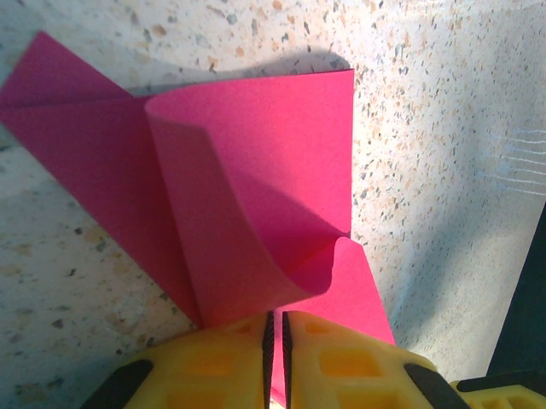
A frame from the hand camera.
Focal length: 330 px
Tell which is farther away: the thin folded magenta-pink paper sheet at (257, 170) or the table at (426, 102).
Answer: table
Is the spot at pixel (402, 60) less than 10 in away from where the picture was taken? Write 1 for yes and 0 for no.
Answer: 1
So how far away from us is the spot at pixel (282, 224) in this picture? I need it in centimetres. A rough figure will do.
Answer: 8
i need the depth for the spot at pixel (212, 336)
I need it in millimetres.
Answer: 73
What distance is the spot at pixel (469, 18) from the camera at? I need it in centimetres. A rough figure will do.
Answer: 14
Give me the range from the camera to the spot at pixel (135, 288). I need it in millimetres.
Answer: 64
